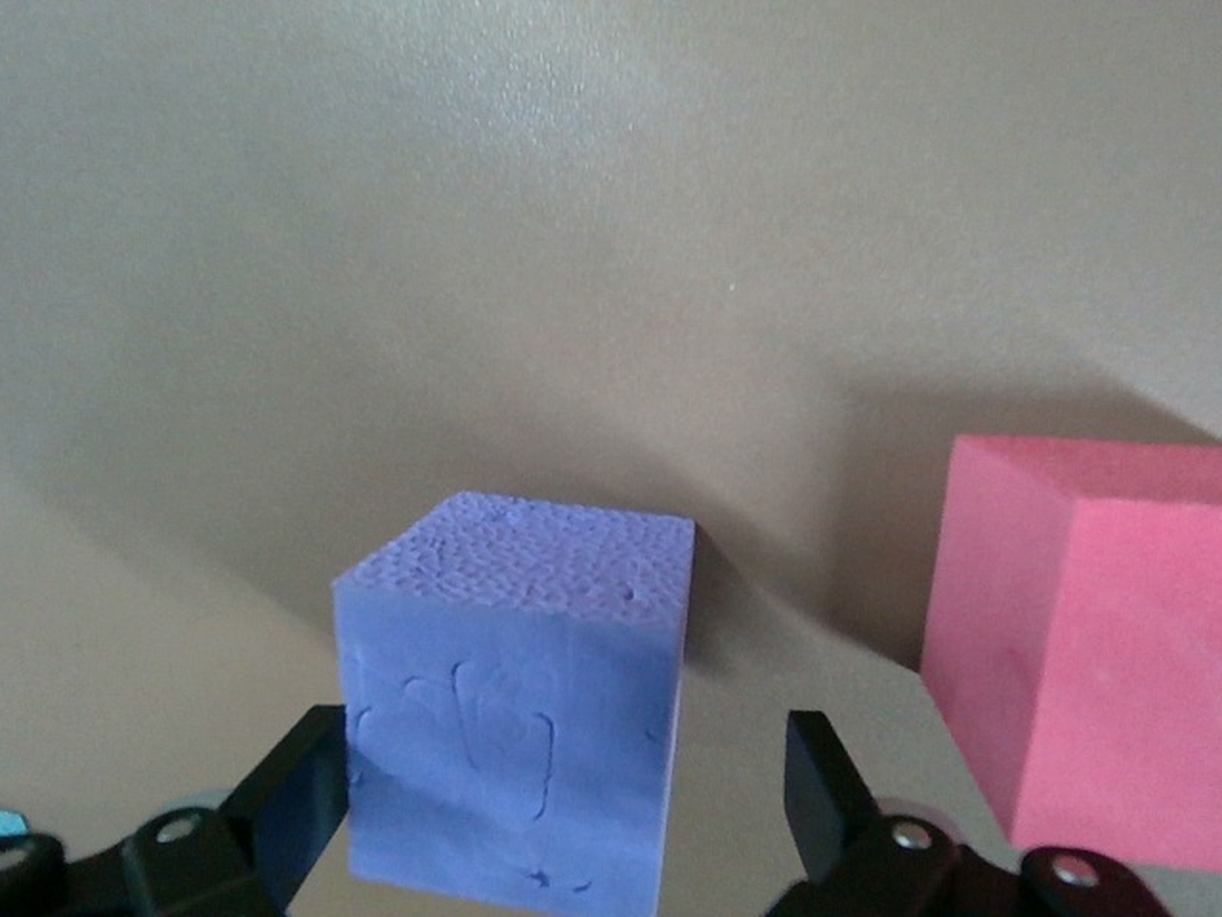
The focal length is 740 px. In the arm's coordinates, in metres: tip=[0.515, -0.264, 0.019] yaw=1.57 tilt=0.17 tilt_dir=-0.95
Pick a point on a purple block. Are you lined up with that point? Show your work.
Purple block: at (510, 631)
Going straight down, the gripper lands at: (570, 746)
Gap right in the image ~ -0.002 m
Gap up in the image ~ 0.043 m
Image right, in the arm's axes = (cos(yaw), sin(yaw)) = (cos(1.57), sin(1.57)) = (0.001, 1.000)
Image up, in the arm's axes = (-sin(yaw), cos(yaw)) = (-1.000, 0.001)
Move = gap right * image right + gap up * image up = -0.002 * (0.001, 1.000) + 0.043 * (-1.000, 0.001) = (-0.043, -0.002) m
Goal = tip + move = (0.515, -0.264) + (-0.043, -0.002) = (0.472, -0.266) m
Distance to move = sqrt((-0.043)**2 + (-0.002)**2) = 0.043 m
Lined up (within 0.02 m)? 0.043 >= 0.02, so no
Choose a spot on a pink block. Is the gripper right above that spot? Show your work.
Pink block: at (1072, 667)
Going straight down, the gripper lands at: (570, 746)
Gap right in the image ~ 0.086 m
Gap up in the image ~ 0.039 m
Image right, in the arm's axes = (cos(yaw), sin(yaw)) = (cos(1.57), sin(1.57)) = (0.001, 1.000)
Image up, in the arm's axes = (-sin(yaw), cos(yaw)) = (-1.000, 0.001)
Move = gap right * image right + gap up * image up = 0.086 * (0.001, 1.000) + 0.039 * (-1.000, 0.001) = (-0.039, 0.086) m
Goal = tip + move = (0.515, -0.264) + (-0.039, 0.086) = (0.476, -0.178) m
Distance to move = sqrt((-0.039)**2 + 0.086**2) = 0.094 m
Lined up (within 0.02 m)? 0.094 >= 0.02, so no
